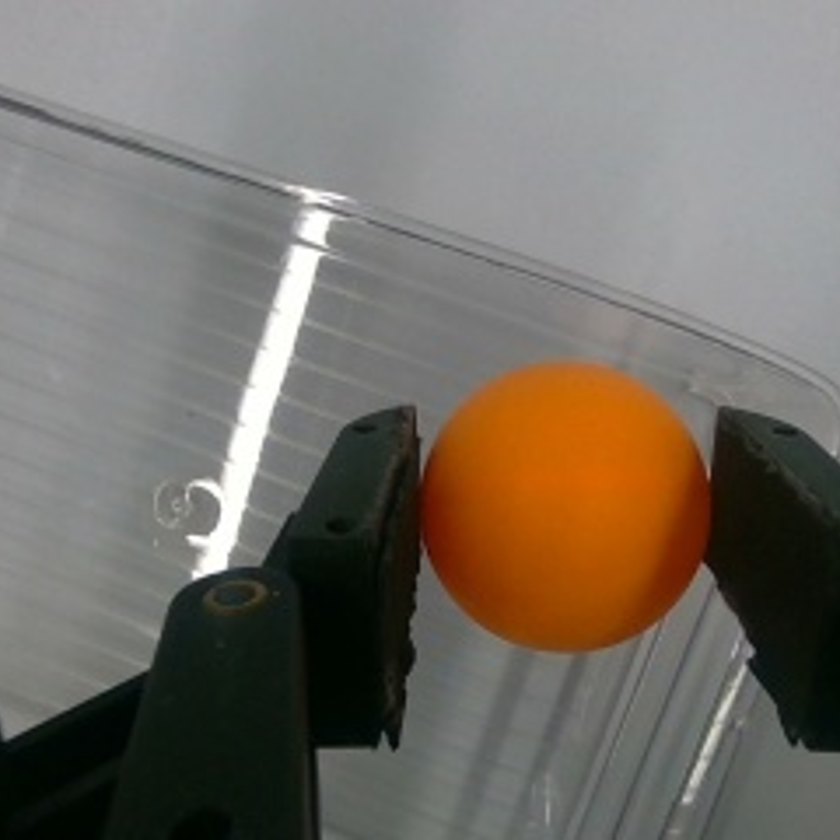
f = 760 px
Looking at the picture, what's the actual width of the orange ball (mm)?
32 mm.
